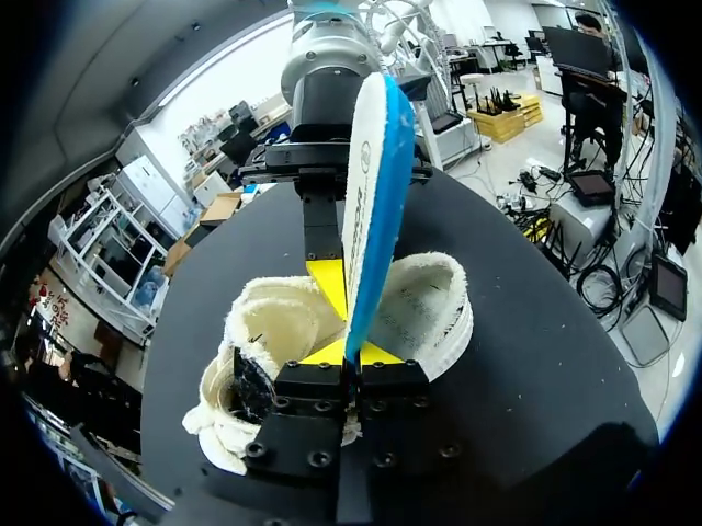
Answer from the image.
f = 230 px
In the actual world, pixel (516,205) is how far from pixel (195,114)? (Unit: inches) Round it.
Estimated: 204 inches.
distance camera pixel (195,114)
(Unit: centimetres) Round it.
Looks like 313 centimetres.
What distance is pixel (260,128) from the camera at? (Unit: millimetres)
Pixel (260,128) sits about 3402 millimetres away.
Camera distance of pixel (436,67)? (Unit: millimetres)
The depth is 1164 millimetres.
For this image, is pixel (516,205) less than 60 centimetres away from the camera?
nope
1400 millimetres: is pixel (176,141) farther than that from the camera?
yep
